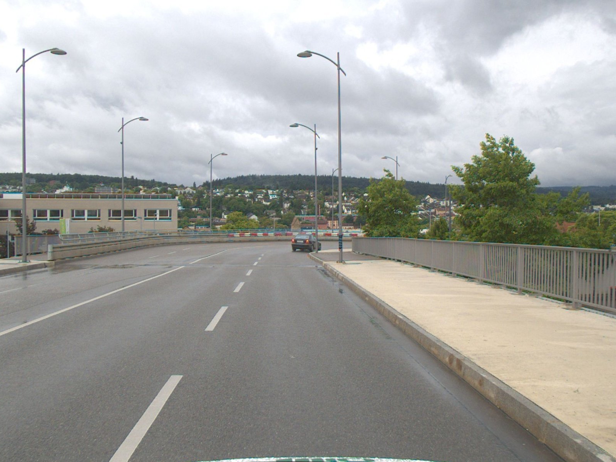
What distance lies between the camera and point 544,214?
29085 mm

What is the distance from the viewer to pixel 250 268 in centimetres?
2469

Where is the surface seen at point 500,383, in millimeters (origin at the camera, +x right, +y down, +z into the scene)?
(1770, 1337, 5775)

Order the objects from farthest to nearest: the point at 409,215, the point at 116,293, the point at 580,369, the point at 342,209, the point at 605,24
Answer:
the point at 409,215
the point at 342,209
the point at 116,293
the point at 580,369
the point at 605,24

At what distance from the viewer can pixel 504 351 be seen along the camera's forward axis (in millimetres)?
7021

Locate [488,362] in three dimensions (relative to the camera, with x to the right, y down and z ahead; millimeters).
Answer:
(1859, 1289, 6454)

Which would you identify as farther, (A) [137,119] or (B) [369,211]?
(A) [137,119]

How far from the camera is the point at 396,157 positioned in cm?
6154

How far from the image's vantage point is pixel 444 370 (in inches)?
278

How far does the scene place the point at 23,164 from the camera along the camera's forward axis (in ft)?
84.9

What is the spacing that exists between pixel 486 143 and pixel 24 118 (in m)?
20.8

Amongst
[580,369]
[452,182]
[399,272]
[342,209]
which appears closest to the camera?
[580,369]

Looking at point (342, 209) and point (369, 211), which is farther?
point (369, 211)

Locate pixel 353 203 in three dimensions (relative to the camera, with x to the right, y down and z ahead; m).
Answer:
(2.87, -1.68, 39.20)

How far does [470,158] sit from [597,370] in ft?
80.1

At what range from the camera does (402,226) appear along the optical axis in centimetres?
3746

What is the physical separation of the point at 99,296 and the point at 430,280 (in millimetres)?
8169

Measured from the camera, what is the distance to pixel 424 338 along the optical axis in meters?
8.66

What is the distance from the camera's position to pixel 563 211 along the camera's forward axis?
28631mm

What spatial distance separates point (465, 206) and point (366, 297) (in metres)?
17.1

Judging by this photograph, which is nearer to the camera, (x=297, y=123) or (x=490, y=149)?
(x=490, y=149)

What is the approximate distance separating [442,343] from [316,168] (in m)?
35.9

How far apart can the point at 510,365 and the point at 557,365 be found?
17.3 inches
